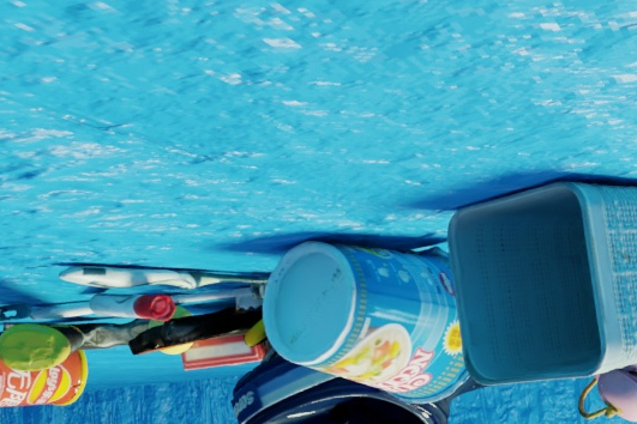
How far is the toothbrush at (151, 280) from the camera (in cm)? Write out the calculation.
Edge pixels: (59, 275), (265, 283)
Actual size parallel to the image plane ≈ 13.0 cm
Size in pixels = √((265 - 59)² + (283 - 275)²) = 206 px
Focal length ≈ 1100 px
Distance = focal length × actual size / size in pixels = 1100 × 13.0 / 206 = 69.4 cm
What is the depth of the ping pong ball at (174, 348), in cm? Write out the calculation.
Edge pixels: (187, 308), (165, 355)
Actual size parallel to the image plane ≈ 4.3 cm
Size in pixels = √((187 - 165)² + (355 - 308)²) = 52 px
Distance = focal length × actual size / size in pixels = 1100 × 4.3 / 52 = 91.0 cm
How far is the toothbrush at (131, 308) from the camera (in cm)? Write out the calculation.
Edge pixels: (28, 311), (260, 298)
Actual size parallel to the image plane ≈ 17.5 cm
Size in pixels = √((260 - 28)² + (311 - 298)²) = 232 px
Distance = focal length × actual size / size in pixels = 1100 × 17.5 / 232 = 83.0 cm
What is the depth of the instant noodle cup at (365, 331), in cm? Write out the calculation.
Edge pixels: (263, 322), (459, 322)
Actual size parallel to the image plane ≈ 11.6 cm
Size in pixels = 459 - 263 = 196 px
Distance = focal length × actual size / size in pixels = 1100 × 11.6 / 196 = 65.1 cm
